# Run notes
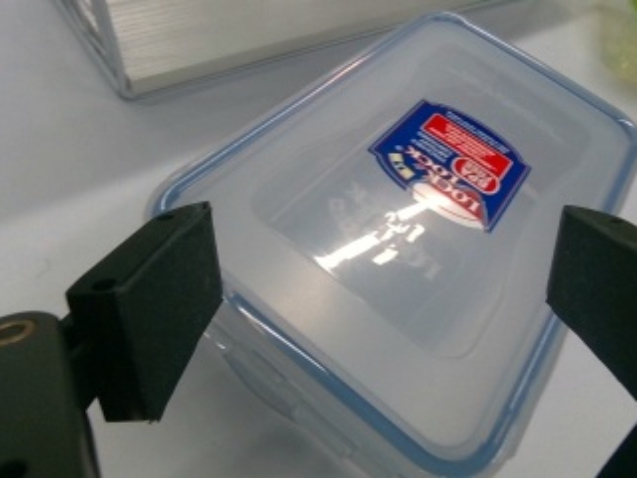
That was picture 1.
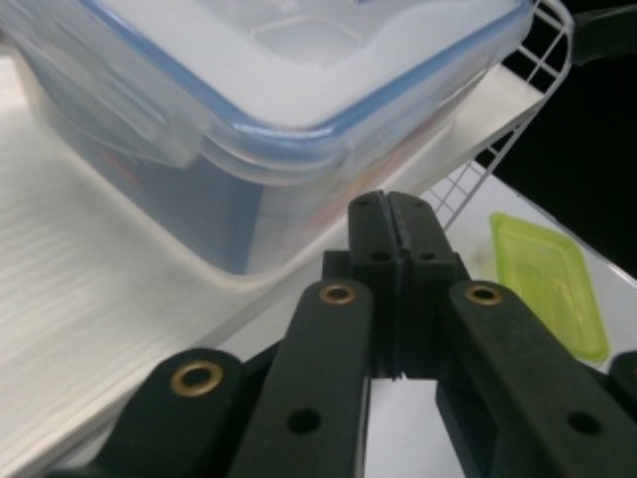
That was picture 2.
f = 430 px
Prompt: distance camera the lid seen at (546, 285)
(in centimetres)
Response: 40.3 cm

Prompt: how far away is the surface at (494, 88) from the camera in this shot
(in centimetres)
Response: 28.2 cm

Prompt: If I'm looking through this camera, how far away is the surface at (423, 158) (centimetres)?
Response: 21.2 cm

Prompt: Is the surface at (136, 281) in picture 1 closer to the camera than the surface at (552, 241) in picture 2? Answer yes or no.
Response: yes

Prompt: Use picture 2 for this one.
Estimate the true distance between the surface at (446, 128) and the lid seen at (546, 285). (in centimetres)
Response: 25.6 cm

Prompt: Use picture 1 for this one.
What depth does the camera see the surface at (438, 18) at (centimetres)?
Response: 20.2 cm

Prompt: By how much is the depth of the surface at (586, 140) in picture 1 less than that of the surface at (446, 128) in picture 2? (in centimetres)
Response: 5.4 cm

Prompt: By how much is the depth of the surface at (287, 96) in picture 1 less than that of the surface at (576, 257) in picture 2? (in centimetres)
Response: 17.3 cm

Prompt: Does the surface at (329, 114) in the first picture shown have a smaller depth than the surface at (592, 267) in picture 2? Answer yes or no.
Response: yes

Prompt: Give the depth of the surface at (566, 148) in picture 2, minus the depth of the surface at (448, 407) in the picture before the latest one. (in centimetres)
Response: 52.8 cm

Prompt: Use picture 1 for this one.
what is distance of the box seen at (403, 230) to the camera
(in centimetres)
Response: 13.2 cm

